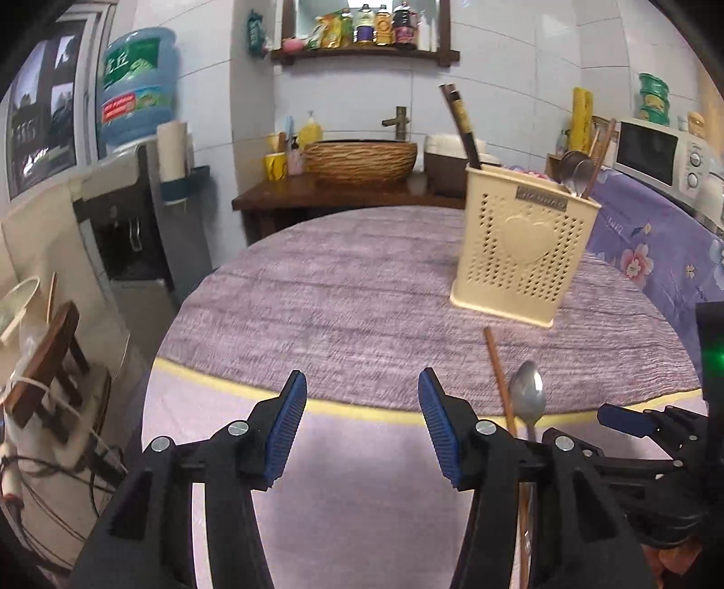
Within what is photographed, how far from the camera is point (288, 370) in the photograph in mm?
232

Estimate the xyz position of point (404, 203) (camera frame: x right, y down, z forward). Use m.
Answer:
(0.116, -0.285, 0.743)

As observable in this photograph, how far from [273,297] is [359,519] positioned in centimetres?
25.5

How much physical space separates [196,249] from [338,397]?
88.0 cm

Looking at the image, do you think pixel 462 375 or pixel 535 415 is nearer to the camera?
pixel 535 415

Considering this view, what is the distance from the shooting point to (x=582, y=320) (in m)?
0.282

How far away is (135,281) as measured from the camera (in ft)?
2.194

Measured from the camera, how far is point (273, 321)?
28.6 cm

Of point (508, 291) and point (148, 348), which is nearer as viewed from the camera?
point (508, 291)

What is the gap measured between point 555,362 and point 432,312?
0.147 meters

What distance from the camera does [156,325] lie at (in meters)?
0.764

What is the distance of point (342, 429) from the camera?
0.188 m

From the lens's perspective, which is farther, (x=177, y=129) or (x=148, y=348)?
(x=148, y=348)

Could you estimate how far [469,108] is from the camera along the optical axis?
92.3cm

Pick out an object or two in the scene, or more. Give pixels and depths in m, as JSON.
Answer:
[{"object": "cream perforated utensil holder", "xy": [520, 253], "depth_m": 0.243}]

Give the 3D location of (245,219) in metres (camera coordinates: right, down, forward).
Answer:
(-0.401, -0.289, 0.857)

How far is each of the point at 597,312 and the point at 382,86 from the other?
3.695 ft

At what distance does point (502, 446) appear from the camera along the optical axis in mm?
66
